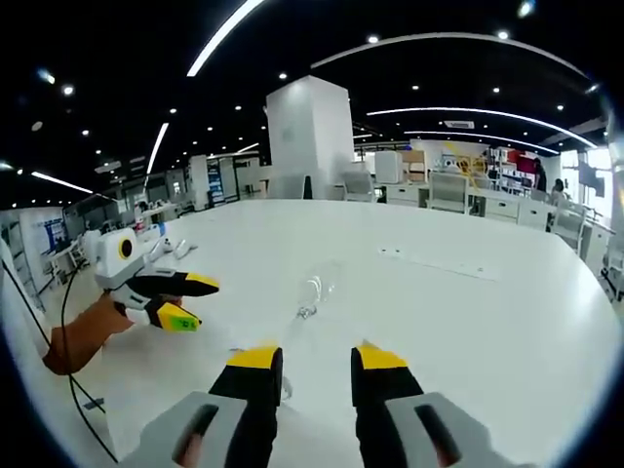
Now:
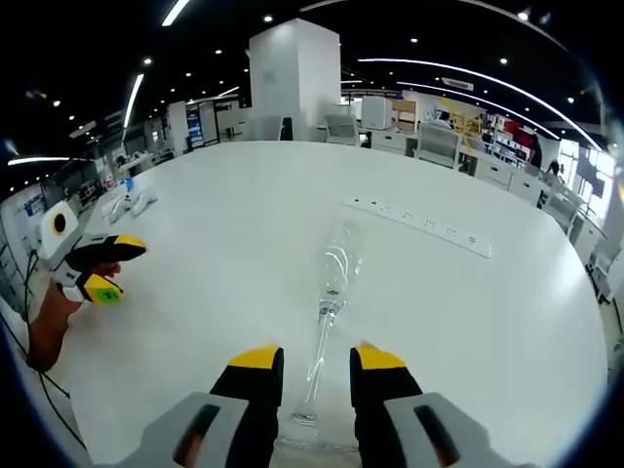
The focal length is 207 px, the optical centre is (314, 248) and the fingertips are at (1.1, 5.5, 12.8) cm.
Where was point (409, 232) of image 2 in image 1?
[420, 270]
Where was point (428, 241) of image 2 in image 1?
[440, 276]
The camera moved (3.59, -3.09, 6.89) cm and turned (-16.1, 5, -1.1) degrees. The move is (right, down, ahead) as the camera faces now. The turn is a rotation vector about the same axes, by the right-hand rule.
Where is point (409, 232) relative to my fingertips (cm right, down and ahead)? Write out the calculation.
Match in image 1: (420, 270)
Lens distortion: too large to triangulate
Depth ≈ 30.9 cm
Right of the camera ≈ 15.3 cm
Down from the camera ≈ -2.6 cm
From the fingertips = (right, down, depth) - fingertips = (15.3, -2.6, 30.9) - (1.1, 5.5, 12.8) = (14.2, -8.1, 18.1) cm
Between the fingers? no
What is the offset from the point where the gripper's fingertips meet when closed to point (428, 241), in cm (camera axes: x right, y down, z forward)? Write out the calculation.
Match in image 1: (440, 276)
Lens distortion: too large to triangulate
Depth ≈ 28.8 cm
Right of the camera ≈ 17.9 cm
Down from the camera ≈ -1.2 cm
From the fingertips = (right, down, depth) - fingertips = (17.9, -1.2, 28.8) - (1.1, 5.5, 12.8) = (16.8, -6.7, 16.0) cm
Between the fingers? no
